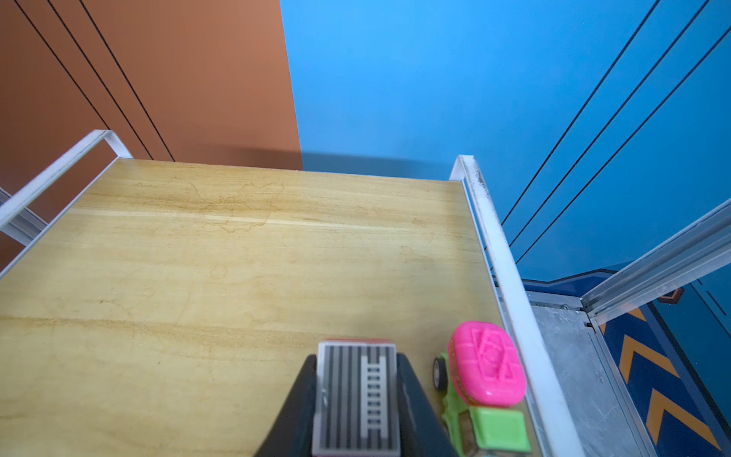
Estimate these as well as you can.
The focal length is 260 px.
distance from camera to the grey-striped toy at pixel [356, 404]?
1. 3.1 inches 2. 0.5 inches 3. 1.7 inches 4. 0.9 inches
1.
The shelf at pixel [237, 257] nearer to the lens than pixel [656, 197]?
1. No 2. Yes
2.
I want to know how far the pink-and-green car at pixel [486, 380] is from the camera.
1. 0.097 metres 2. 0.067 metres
1.
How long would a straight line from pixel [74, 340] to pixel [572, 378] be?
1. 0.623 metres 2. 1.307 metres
1.
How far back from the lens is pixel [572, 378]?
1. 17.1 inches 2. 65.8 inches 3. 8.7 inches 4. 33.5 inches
1.
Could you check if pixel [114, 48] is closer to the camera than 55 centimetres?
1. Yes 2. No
1.
